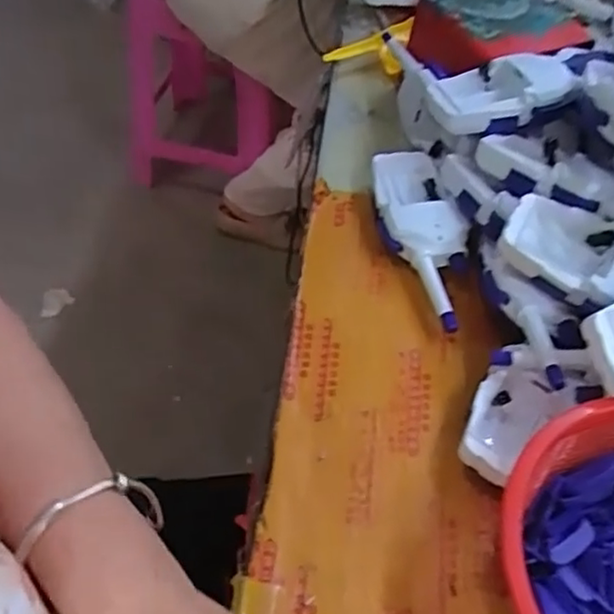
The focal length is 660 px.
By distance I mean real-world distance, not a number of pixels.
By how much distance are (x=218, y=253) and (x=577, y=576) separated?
1.175m

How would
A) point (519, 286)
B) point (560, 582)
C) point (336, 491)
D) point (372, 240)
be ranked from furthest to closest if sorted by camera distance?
point (372, 240) → point (519, 286) → point (336, 491) → point (560, 582)

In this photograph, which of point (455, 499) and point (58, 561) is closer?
point (58, 561)

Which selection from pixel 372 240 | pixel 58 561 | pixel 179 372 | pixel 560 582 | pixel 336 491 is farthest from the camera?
pixel 179 372

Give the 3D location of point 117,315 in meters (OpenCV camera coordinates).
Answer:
(-0.380, 0.016, 1.315)

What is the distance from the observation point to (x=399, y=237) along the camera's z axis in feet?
1.609

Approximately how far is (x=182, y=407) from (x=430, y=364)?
0.808 meters

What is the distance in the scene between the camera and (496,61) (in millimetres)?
511

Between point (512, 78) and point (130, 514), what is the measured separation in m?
0.418

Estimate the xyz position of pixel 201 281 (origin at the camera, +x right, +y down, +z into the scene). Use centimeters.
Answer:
(-21.9, -5.4, 135.4)

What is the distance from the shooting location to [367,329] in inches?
18.63

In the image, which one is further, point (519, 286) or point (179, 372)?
point (179, 372)

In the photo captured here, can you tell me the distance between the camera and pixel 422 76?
54.2cm

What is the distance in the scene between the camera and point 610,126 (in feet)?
1.385

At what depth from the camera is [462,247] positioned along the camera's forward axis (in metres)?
0.493

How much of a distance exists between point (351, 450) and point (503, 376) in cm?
10.8

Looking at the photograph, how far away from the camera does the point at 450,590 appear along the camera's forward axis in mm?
364

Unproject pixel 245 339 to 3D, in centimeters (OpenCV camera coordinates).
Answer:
(-11.9, 6.3, 126.5)

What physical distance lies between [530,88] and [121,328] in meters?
0.998

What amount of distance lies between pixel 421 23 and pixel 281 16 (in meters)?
0.606

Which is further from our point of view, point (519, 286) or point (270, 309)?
point (270, 309)

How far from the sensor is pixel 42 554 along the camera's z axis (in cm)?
24.9

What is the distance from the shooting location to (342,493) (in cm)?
39.4
